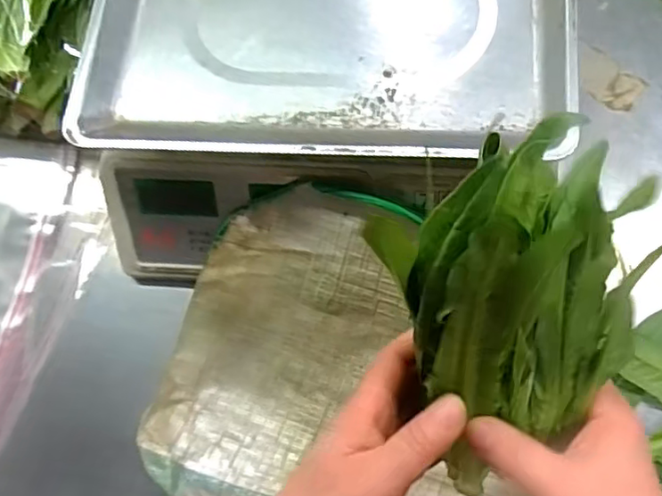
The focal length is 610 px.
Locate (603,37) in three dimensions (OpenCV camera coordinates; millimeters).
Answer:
(248, -191, 519)

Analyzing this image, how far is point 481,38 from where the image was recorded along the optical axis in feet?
1.396

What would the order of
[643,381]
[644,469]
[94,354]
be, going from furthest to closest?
[94,354] → [643,381] → [644,469]

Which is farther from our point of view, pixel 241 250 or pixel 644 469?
pixel 241 250

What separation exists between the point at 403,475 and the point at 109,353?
0.312 meters

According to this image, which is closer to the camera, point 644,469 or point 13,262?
point 644,469

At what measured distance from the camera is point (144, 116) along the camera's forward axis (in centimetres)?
44.6

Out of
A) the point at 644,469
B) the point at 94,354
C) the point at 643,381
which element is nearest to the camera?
the point at 644,469

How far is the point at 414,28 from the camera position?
44.1 centimetres

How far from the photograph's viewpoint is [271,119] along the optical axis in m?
0.433

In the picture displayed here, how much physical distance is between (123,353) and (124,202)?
0.388 ft

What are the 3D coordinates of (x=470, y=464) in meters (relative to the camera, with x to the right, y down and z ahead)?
(0.076, 0.116, 0.317)

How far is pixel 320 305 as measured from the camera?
470 millimetres

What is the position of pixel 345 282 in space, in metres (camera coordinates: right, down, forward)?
(0.014, 0.026, 0.460)

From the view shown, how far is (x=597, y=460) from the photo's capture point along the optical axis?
0.903ft

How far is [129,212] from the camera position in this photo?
1.615ft

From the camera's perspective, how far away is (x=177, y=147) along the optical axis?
444mm

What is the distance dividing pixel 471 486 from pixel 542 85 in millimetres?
257

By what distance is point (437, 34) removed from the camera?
0.436 m

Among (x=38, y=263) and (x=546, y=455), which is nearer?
(x=546, y=455)

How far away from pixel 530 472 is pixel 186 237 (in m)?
0.319

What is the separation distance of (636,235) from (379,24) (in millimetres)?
262

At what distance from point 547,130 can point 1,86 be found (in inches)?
16.41
